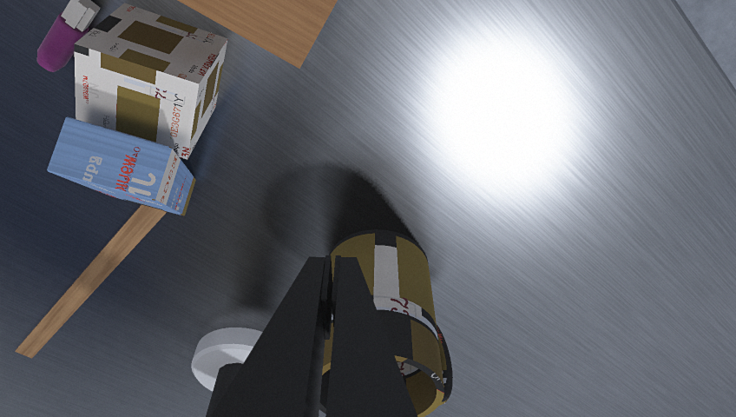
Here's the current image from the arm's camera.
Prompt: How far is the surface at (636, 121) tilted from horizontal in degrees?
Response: 0°

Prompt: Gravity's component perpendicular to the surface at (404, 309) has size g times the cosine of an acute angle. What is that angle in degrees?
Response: 89°

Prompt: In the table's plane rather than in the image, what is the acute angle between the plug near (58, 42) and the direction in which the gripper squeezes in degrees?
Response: 44°

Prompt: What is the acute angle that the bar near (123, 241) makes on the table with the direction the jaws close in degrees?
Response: 46°

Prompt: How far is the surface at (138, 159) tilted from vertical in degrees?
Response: 43°

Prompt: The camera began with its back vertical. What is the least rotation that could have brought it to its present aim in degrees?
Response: 50°

